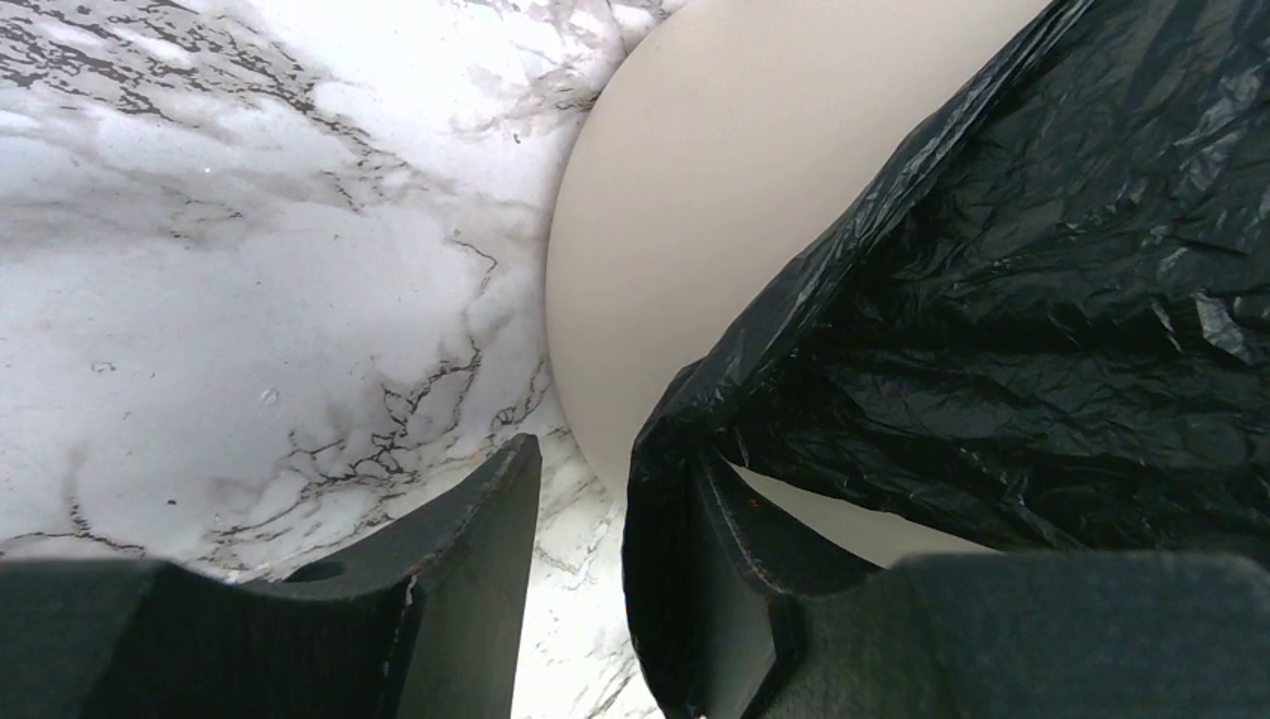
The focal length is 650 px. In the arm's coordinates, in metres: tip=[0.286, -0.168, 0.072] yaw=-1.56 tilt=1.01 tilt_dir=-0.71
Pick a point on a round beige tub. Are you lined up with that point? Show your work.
Round beige tub: at (704, 195)
Going straight down, the gripper lands at: (467, 406)
Gap right in the picture ≈ 0.026 m
Gap up in the picture ≈ 0.058 m
Picture right, in the arm's axes = (cos(yaw), sin(yaw)) = (cos(-1.56), sin(-1.56)) = (0.011, -1.000)
Picture up, in the arm's axes = (-sin(yaw), cos(yaw)) = (1.000, 0.011)
Move = gap right × picture right + gap up × picture up = 0.026 × (0.011, -1.000) + 0.058 × (1.000, 0.011) = (0.058, -0.025) m
Target = tip + move = (0.286, -0.168) + (0.058, -0.025) = (0.344, -0.193) m
Distance to move = √(0.058² + (-0.025)²) = 0.063 m
Lined up (within 0.02 m)? 0.063 ≥ 0.02, so no
